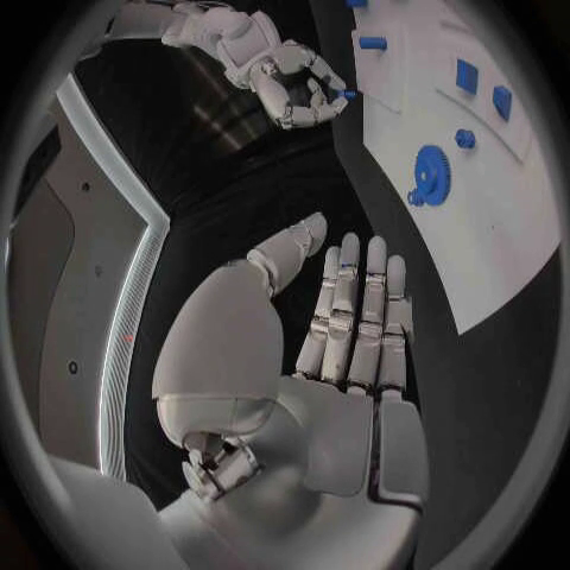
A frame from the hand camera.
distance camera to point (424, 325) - 8.8 in
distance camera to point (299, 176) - 37.2 in
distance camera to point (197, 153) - 40.2 in
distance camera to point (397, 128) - 6.7 in
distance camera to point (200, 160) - 42.5 in
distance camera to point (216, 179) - 49.6 in
